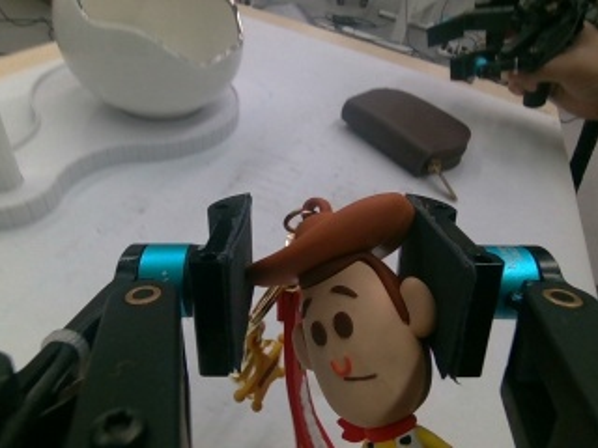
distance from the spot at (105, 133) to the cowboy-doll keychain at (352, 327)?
0.273 m

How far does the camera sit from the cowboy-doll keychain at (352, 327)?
0.078 m

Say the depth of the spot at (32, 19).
2.007 m

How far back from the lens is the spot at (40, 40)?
1.845 m

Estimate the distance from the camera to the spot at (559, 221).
0.341 m

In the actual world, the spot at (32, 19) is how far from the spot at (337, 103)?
2.287 m

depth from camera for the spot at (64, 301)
0.201 m

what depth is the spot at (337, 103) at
0.429 m

